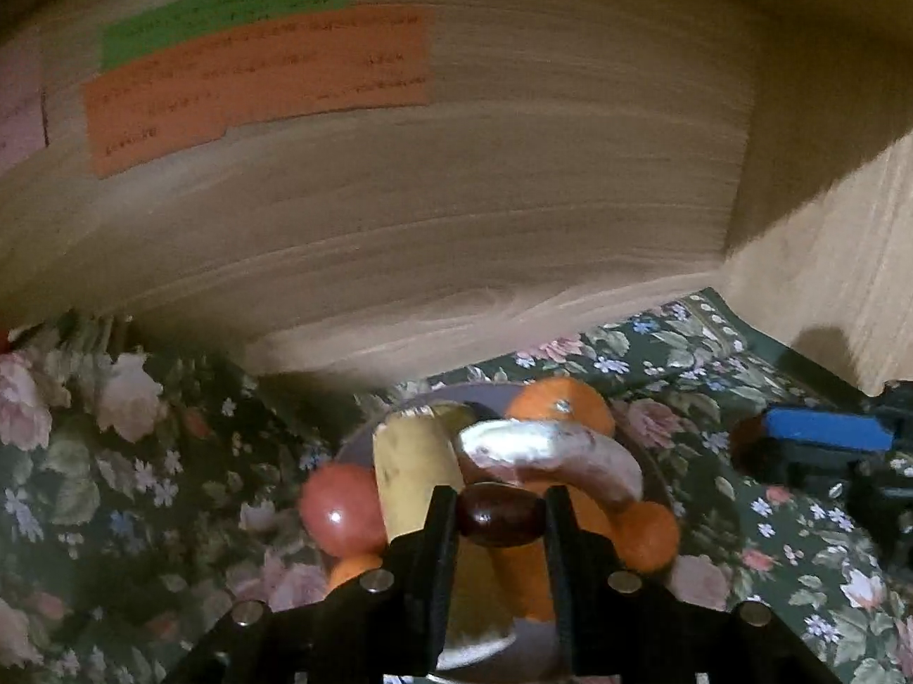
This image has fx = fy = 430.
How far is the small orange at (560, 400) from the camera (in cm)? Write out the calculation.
True span ≈ 5.5 cm
Edges: (518, 393), (610, 410)
Span in the image = √((610 − 518)² + (410 − 393)²) = 94 px
Depth = focal length × true span / span in the image = 430 × 5.5 / 94 = 25.2 cm
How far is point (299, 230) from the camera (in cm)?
23.6
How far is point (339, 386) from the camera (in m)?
0.315
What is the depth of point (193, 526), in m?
0.195
